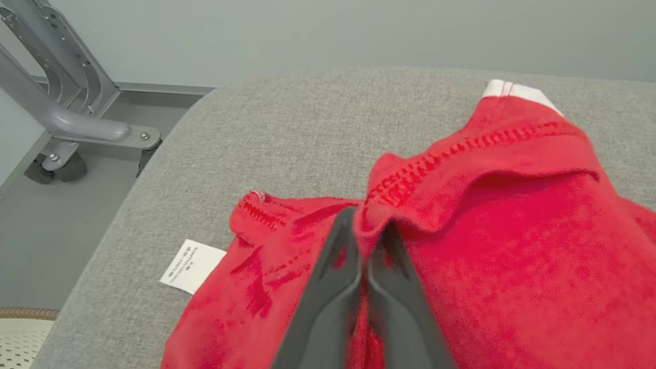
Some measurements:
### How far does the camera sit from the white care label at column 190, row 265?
20.3 centimetres

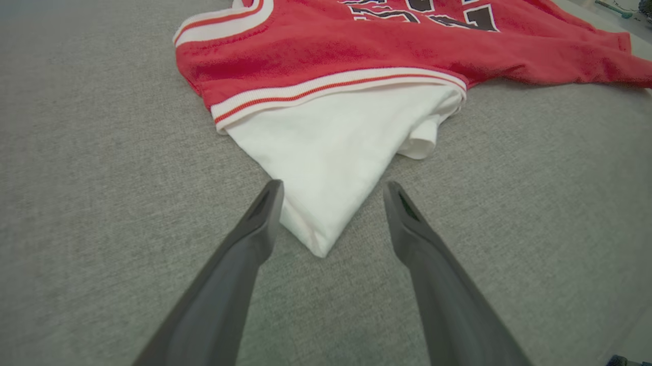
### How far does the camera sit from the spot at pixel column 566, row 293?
12.2 centimetres

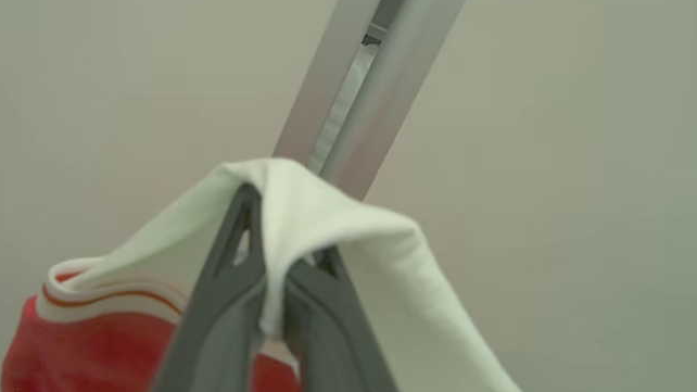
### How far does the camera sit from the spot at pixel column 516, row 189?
47.3 centimetres

